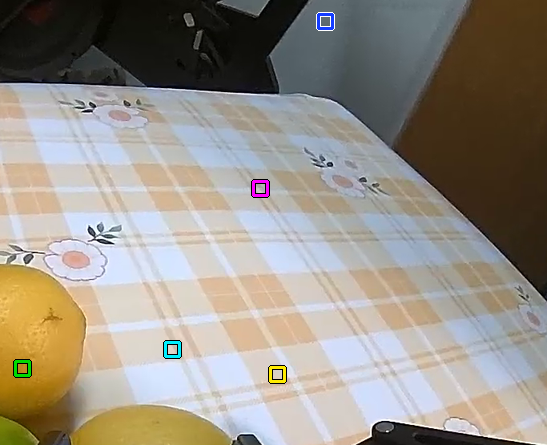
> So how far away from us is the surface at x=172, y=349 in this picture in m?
0.256 m
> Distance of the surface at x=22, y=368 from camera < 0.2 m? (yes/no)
yes
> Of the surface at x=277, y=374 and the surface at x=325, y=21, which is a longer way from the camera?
the surface at x=325, y=21
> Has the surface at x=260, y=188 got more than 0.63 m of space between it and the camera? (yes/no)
no
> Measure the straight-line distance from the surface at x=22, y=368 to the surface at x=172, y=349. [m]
0.094 m
